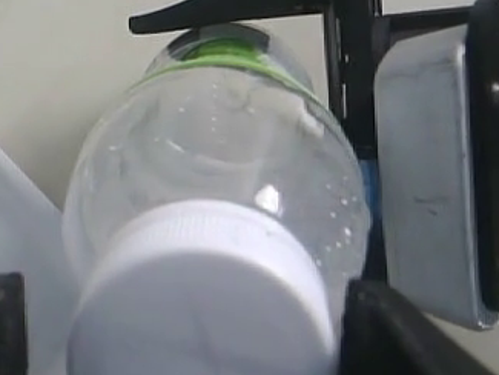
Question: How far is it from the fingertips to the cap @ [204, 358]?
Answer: The gap is 1.9 centimeters.

